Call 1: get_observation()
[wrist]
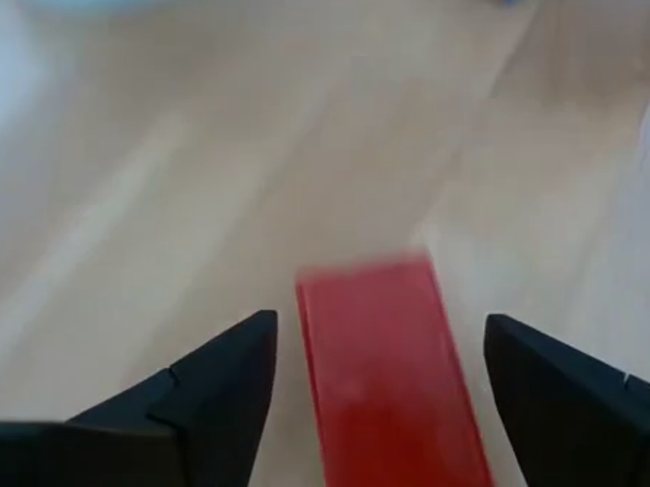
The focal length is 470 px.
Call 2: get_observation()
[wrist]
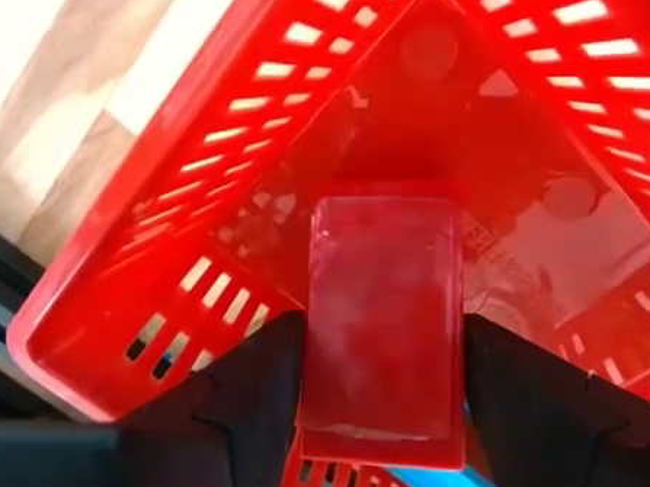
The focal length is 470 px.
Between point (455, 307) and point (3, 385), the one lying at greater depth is point (3, 385).
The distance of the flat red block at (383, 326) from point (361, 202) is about 3 cm.
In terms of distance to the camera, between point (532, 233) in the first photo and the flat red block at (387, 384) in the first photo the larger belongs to point (532, 233) in the first photo.
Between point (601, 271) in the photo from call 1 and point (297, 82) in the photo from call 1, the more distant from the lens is point (297, 82) in the photo from call 1.
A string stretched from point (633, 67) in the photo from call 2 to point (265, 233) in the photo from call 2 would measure 9 cm.
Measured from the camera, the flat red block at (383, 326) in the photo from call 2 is 10 cm away.
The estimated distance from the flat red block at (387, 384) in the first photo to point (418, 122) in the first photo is 9 cm.
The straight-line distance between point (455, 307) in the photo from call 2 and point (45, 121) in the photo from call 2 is 12 cm.
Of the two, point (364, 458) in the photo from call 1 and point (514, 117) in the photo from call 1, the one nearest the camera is point (364, 458) in the photo from call 1.
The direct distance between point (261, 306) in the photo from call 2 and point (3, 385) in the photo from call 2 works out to 11 cm.
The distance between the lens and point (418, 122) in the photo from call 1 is 16 cm.
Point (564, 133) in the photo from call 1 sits 15 cm from the camera.
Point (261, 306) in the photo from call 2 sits 13 cm from the camera.
